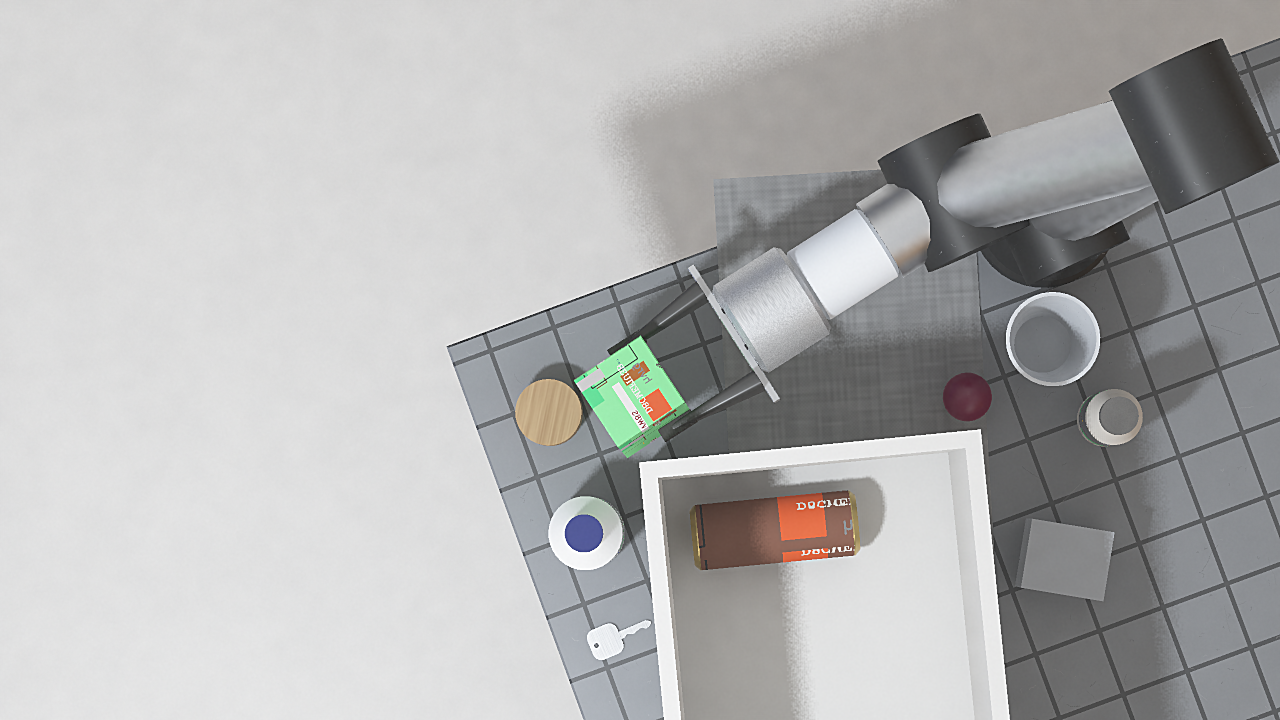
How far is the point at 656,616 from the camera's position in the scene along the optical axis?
2877 mm

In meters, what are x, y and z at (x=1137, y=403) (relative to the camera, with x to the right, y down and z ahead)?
(0.394, 0.034, 3.010)

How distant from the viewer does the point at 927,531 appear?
121.72 inches

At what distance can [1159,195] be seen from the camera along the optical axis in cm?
270.1

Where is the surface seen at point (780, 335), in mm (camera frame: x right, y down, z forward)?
(109, -19, 2956)

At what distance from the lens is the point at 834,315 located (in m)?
2.983

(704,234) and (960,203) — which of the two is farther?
(704,234)

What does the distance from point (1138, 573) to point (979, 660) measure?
20.6 centimetres

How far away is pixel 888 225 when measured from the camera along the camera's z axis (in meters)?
2.957

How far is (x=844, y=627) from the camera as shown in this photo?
10.138 feet

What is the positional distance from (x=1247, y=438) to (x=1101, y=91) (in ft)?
2.287

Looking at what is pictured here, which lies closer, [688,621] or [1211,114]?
[1211,114]

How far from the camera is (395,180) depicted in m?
3.719

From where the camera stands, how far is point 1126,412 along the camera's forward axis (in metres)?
2.978

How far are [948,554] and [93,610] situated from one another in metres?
1.002

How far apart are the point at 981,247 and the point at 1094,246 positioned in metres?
0.088

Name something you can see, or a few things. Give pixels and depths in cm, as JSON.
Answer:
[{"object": "cup", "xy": [1053, 339], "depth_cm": 309.7}, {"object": "key", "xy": [610, 639], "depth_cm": 309.5}]

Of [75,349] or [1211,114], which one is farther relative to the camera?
[75,349]
